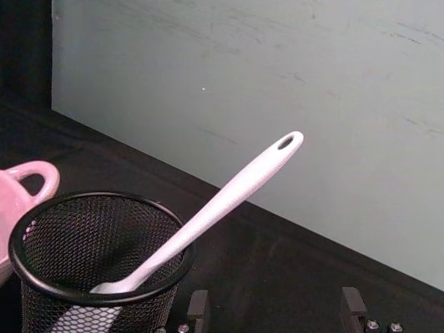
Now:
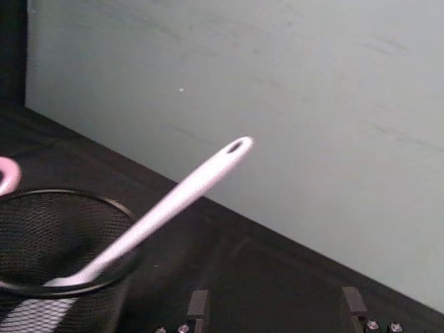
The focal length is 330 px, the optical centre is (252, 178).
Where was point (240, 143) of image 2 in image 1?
[292, 138]
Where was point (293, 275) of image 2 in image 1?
[331, 275]
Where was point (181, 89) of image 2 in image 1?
[203, 88]
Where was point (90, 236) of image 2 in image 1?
[134, 239]
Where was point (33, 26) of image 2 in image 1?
[57, 32]
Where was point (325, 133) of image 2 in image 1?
[352, 127]
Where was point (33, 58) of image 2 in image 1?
[58, 63]
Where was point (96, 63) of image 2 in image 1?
[118, 65]
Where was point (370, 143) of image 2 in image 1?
[399, 136]
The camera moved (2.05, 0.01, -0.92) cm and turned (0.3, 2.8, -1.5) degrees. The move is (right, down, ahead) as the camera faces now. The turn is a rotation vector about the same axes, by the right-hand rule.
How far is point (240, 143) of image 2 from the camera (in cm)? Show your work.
Match in image 1: (292, 138)
Lens distortion: small
With the camera's turn undone = (292, 138) rotated by (-0.3, -2.8, 1.5) degrees = (277, 141)
Shift in x = 277 - 240 = 37 px
Pixels from centre = 277 - 252 = 25 px
Depth = (focal length * move right - pixels from centre * move ahead) / shift = (330 * 2.05 - 25 * (-0.92)) / 37 = (676.5 - (-23)) / 37 = 699.5 / 37 = 18.9 cm
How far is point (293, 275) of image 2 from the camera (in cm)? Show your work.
Match in image 1: (331, 275)
Lens distortion: small
With the camera's turn undone = (331, 275) rotated by (-0.3, -2.8, 1.5) degrees = (312, 278)
Shift in x = 312 - 293 = 19 px
Pixels from centre = 312 - 252 = 60 px
Depth = (focal length * move right - pixels from centre * move ahead) / shift = (330 * 2.05 - 60 * (-0.92)) / 19 = (676.5 - (-55.2)) / 19 = 731.7 / 19 = 38.5 cm
